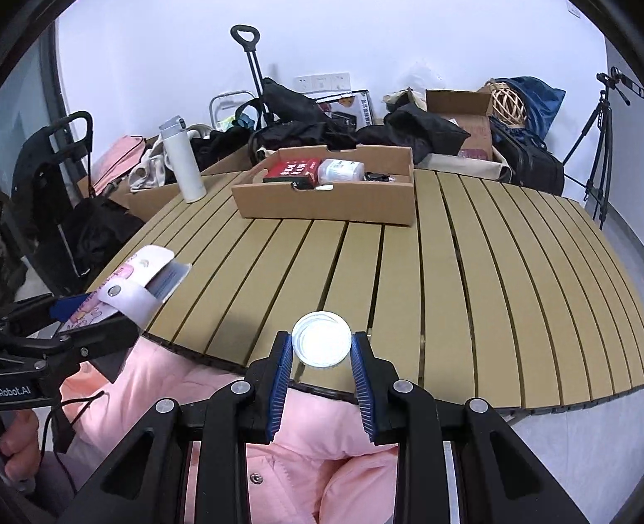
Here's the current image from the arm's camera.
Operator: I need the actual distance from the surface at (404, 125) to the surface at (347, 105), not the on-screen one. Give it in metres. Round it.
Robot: 0.45 metres
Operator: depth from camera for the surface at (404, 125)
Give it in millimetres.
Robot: 557 millimetres
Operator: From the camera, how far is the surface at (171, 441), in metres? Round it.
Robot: 0.05 metres
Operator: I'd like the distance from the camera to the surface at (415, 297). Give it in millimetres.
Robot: 286 millimetres
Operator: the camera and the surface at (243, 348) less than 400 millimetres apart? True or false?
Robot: true
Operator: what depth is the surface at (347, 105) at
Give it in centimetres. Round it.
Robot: 89 centimetres
